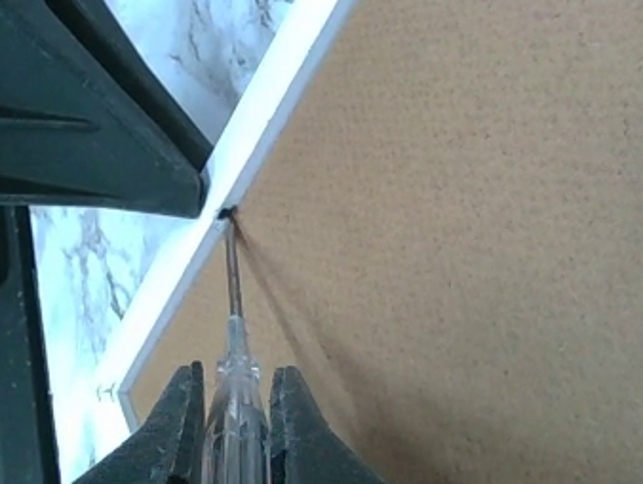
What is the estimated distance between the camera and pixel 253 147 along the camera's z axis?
202 millimetres

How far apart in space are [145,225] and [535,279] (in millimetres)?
192

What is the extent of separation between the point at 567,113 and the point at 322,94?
0.070 meters

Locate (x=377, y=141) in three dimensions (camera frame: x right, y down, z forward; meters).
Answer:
(0.013, -0.022, 0.172)

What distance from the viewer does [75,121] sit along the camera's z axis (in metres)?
0.205

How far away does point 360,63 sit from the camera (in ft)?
0.594

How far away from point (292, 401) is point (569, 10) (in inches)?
3.43

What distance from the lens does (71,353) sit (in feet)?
1.060

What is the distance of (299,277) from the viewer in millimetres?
182

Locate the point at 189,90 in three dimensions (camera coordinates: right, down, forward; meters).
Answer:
(-0.051, -0.058, 0.288)

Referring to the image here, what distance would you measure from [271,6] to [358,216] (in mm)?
116

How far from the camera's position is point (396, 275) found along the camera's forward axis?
0.521ft

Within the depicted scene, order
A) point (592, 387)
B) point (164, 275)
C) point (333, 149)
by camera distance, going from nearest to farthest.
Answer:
point (592, 387) → point (333, 149) → point (164, 275)

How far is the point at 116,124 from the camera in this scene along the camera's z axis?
0.668 ft

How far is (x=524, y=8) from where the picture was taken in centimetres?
14.9

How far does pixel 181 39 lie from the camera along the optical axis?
30.3cm

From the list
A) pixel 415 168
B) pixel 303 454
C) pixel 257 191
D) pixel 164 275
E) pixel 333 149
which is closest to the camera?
pixel 303 454

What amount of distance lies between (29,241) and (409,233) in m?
0.318

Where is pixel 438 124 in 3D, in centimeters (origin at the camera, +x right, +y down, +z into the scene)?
(2.4, -2.4, 15.9)

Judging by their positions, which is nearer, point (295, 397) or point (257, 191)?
point (295, 397)

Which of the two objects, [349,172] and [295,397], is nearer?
[295,397]
